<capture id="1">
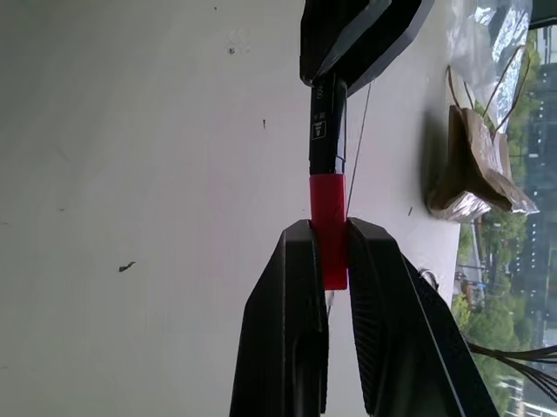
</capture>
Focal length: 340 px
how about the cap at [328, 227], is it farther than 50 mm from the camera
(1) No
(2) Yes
(2)
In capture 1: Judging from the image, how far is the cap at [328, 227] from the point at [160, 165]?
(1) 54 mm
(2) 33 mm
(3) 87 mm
(3)
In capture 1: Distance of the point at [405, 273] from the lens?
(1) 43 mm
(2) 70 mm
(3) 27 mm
(2)
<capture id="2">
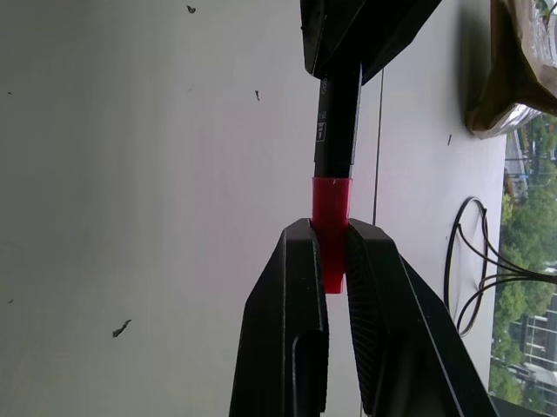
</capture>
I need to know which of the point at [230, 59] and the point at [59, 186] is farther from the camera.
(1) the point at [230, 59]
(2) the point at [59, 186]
(1)
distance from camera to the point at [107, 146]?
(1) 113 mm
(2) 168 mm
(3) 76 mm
(1)
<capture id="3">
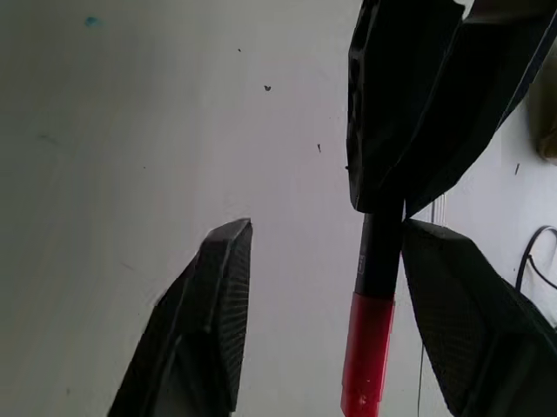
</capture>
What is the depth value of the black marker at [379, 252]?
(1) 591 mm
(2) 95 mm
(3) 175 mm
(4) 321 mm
(2)
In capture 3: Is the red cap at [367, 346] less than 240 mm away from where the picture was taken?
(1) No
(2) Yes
(2)
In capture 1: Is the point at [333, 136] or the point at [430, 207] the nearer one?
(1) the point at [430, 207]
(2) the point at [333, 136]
(2)
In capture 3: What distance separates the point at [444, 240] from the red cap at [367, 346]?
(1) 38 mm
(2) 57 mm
(1)
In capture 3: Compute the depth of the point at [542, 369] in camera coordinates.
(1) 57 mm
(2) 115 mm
(1)
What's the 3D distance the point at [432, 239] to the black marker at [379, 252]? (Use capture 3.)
16 mm
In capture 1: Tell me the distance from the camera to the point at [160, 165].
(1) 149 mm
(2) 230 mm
(1)
